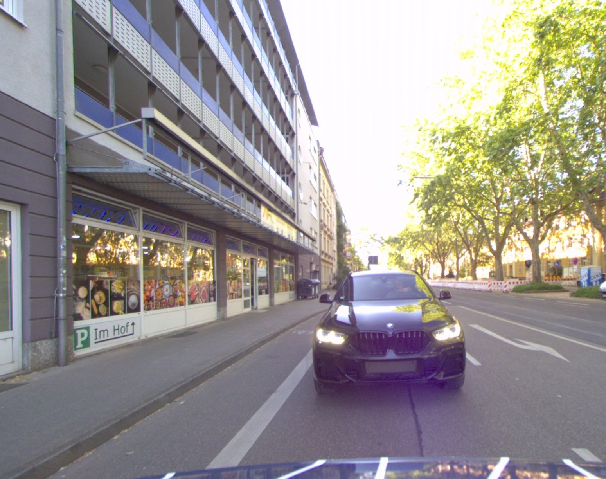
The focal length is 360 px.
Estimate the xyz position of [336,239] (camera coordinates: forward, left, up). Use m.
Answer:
(55.05, -5.65, -0.03)

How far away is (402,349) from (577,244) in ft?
164

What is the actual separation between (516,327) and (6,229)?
11499 millimetres

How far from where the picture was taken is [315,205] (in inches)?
1366

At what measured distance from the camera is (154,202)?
28.3ft

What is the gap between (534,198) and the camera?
30657mm

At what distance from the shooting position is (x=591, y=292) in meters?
19.5

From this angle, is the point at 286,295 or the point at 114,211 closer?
the point at 114,211

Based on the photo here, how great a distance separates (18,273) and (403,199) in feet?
245

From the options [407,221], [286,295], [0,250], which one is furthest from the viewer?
[407,221]

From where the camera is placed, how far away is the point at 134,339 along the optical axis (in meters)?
8.59

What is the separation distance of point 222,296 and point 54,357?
21.6 feet

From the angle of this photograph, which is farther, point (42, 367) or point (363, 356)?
point (42, 367)

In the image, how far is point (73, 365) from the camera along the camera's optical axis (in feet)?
22.9

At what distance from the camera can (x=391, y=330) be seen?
407 centimetres

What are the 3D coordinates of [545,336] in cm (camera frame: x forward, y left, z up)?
(800, -637, -249)

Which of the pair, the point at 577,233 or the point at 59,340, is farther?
the point at 577,233

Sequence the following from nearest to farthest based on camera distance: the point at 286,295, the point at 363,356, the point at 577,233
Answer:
1. the point at 363,356
2. the point at 286,295
3. the point at 577,233

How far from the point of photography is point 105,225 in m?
9.40

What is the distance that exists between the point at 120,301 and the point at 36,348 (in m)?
2.09

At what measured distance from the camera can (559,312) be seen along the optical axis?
13.0 metres

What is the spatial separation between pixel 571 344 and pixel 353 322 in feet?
19.9

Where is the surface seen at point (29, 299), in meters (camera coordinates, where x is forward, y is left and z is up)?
(6.21, 3.83, -0.93)
